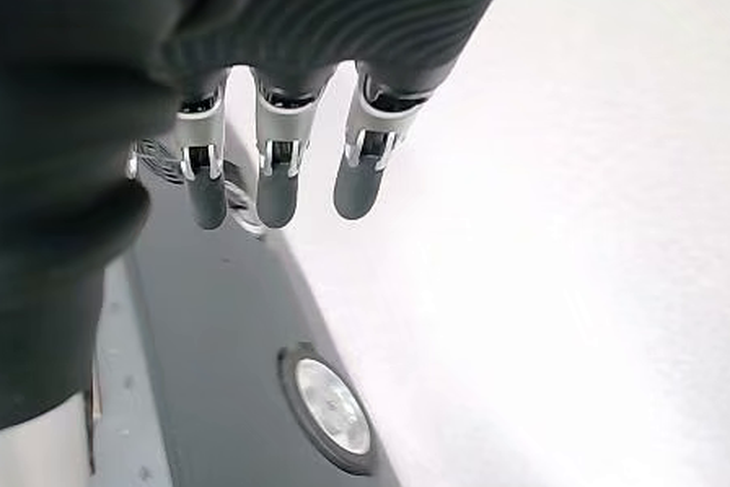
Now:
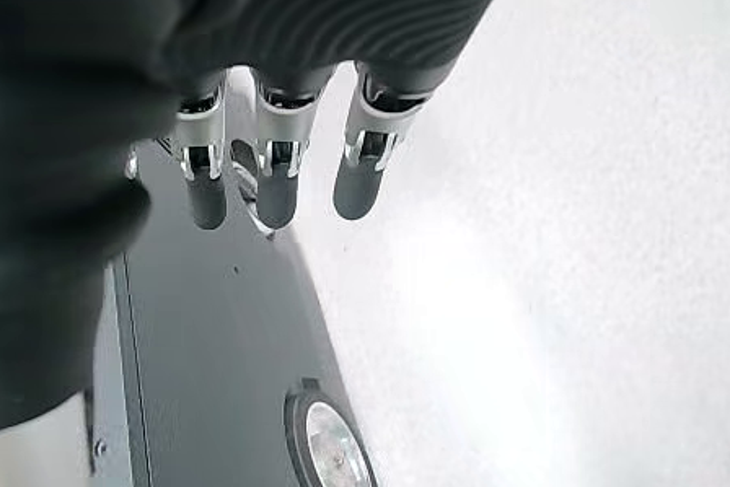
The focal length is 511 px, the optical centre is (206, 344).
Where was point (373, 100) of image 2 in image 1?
on the gripper
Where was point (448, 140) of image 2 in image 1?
hidden
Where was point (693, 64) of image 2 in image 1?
[584, 32]
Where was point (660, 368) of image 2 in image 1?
[586, 284]
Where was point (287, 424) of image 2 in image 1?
[281, 375]
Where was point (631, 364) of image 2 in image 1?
[562, 285]
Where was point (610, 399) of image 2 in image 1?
[549, 317]
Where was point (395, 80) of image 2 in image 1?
on the gripper
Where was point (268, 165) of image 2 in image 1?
on the gripper
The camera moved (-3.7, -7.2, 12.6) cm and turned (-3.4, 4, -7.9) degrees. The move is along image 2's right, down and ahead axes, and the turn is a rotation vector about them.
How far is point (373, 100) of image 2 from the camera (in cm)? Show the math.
In image 1: it moves with the camera, so can't triangulate
Depth by eye ≈ 13.2 cm
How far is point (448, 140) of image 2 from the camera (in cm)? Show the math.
In image 1: hidden, so can't triangulate
Depth by eye ≈ 73.0 cm
